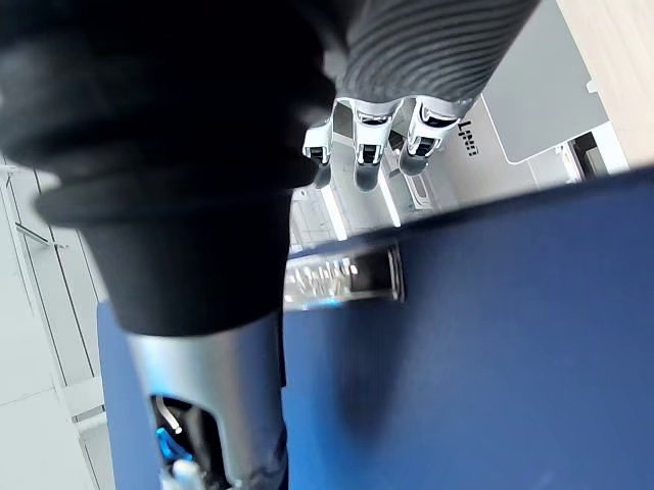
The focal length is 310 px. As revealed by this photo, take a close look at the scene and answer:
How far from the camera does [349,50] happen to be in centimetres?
7.2

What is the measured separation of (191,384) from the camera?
61 mm

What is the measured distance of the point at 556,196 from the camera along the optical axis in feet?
0.143

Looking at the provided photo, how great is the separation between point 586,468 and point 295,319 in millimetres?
60

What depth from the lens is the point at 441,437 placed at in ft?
0.197

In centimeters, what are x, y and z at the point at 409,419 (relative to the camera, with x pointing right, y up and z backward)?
(1.9, -3.4, -6.4)

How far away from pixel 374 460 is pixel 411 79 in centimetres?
10.4

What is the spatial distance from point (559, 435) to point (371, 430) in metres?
0.037

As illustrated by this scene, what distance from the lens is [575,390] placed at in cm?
4.5

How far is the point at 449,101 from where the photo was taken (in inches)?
4.17

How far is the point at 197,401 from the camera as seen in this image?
6.1 cm

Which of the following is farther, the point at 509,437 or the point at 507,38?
the point at 507,38

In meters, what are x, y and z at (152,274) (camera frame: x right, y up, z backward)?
(-0.030, -0.003, -0.056)

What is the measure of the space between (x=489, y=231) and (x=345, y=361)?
0.141 ft

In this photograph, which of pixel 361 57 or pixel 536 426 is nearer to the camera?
pixel 536 426

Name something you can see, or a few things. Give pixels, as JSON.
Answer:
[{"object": "metal clasp", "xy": [342, 279]}]

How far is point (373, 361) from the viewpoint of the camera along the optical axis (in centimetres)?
6.8
